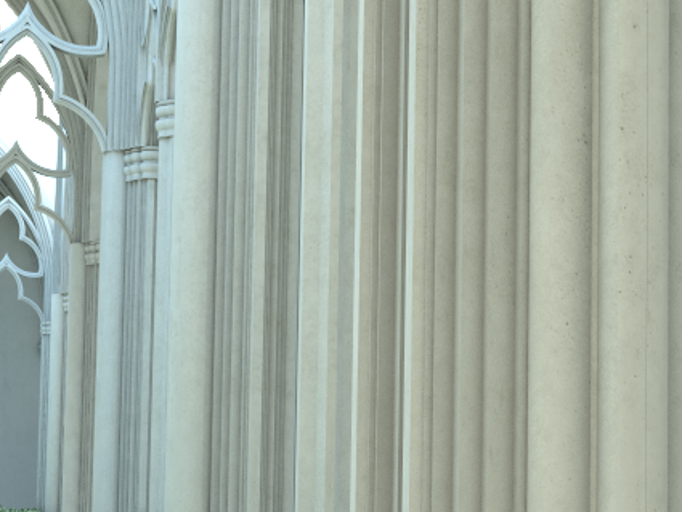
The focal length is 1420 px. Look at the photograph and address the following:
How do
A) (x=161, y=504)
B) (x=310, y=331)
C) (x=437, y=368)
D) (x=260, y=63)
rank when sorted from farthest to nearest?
(x=161, y=504) > (x=260, y=63) > (x=310, y=331) > (x=437, y=368)

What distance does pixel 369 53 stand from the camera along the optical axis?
330cm

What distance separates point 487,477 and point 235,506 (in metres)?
3.72

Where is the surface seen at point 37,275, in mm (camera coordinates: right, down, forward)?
(-5131, 323, 23906)

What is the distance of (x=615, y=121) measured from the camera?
8.75 feet

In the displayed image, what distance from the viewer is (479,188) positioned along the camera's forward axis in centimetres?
280

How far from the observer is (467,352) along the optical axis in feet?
9.01

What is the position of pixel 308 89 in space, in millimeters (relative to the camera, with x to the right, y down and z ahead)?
(-117, -589, 5129)

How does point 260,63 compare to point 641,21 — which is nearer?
point 641,21

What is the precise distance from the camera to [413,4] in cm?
293

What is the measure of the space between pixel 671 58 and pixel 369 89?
75cm

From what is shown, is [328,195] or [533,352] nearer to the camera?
[533,352]

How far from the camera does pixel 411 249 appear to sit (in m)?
2.83

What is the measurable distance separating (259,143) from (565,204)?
12.7 feet

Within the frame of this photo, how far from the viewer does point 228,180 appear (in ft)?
21.4

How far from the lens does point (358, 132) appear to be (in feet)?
10.8

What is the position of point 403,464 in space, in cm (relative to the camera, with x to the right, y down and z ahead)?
(12, 41, 280)

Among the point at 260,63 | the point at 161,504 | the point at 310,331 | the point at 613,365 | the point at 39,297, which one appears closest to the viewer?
the point at 613,365

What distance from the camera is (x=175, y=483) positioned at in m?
6.39

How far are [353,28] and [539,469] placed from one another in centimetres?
284

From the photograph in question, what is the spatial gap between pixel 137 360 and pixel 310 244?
6.04 meters

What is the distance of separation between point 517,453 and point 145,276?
331 inches

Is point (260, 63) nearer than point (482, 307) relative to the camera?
No
